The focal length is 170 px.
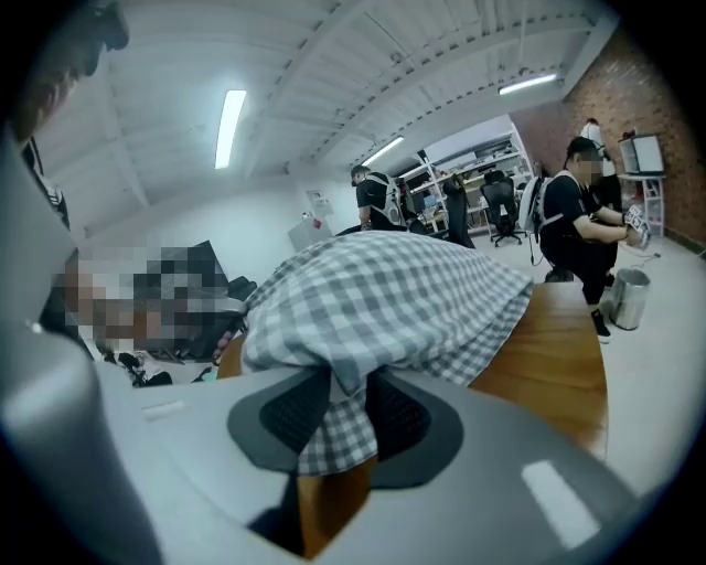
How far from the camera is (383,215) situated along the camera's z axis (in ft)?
4.795

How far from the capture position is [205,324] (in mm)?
210

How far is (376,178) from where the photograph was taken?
1.405 meters

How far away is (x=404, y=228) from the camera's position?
1.446 metres
